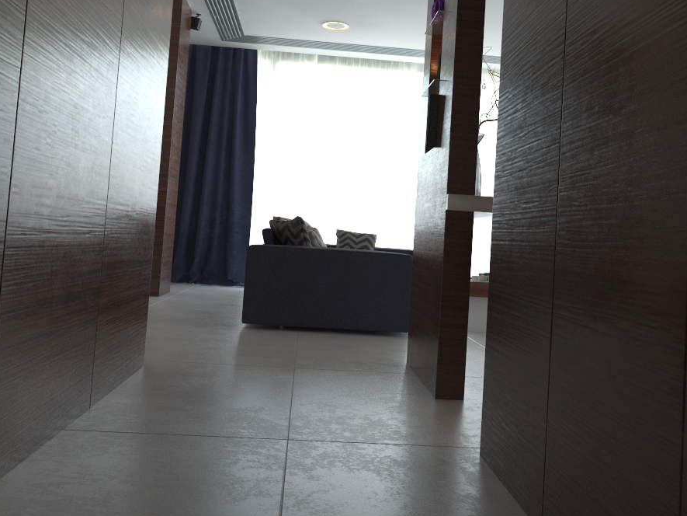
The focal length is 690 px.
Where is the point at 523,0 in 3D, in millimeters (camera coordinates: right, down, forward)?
(462, -659, 1703)

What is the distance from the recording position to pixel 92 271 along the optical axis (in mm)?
2059

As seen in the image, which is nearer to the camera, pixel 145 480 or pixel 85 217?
pixel 145 480

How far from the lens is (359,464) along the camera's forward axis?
5.86ft

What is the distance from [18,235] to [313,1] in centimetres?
466

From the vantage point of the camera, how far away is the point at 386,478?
170cm

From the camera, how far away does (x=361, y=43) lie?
6.79m

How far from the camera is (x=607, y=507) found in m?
1.14

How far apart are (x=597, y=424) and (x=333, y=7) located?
521 centimetres

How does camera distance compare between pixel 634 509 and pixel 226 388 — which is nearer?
pixel 634 509

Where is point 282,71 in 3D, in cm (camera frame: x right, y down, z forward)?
(-68, -205, 744)

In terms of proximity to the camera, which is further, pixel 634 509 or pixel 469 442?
pixel 469 442

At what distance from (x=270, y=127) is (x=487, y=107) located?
2.40 m

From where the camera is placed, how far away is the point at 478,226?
24.8ft

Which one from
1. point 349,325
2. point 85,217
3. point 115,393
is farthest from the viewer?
point 349,325

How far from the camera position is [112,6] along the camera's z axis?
2.01 meters

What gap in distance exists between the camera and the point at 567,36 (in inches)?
54.5

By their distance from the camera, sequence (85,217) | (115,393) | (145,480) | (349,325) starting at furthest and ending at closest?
(349,325), (115,393), (85,217), (145,480)

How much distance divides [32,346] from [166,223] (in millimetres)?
4228

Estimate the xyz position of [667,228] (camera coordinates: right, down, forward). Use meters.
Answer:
(0.46, -0.04, 0.97)

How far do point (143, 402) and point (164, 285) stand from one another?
12.3ft

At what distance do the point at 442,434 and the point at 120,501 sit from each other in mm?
998

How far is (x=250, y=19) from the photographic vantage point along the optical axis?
246 inches
